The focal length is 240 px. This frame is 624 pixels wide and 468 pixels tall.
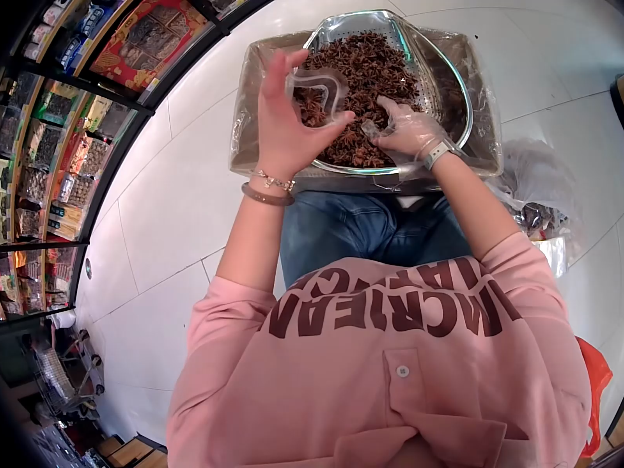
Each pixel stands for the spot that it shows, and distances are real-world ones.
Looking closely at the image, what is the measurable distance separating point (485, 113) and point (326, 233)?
16.46 inches

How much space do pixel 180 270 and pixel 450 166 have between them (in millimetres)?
1034

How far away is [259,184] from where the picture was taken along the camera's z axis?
26.0 cm

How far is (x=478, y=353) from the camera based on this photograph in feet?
0.494

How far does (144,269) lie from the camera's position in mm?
1002

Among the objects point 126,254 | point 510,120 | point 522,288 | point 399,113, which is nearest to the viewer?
point 522,288

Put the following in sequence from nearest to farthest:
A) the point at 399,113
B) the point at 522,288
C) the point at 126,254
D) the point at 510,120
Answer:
the point at 522,288
the point at 399,113
the point at 510,120
the point at 126,254

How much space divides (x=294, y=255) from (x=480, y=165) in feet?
1.424

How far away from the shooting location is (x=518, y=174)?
0.426m

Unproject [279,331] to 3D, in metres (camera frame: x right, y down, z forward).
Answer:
(-0.032, 0.093, 0.215)

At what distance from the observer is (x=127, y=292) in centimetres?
105.3

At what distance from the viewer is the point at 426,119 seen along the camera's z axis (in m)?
0.321

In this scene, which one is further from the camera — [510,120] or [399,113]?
[510,120]

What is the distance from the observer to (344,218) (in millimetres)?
536

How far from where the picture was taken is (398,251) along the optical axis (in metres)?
0.565

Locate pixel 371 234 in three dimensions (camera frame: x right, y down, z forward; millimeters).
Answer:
(142, 2, 563)

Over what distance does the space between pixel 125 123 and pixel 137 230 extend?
0.578 m

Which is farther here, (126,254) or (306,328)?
(126,254)

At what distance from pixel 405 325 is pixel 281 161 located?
20.2 cm

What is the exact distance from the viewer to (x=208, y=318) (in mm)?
251

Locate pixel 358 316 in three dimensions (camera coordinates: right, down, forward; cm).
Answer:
(4.2, 7.5, 20.7)

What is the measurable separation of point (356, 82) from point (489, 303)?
42.8cm
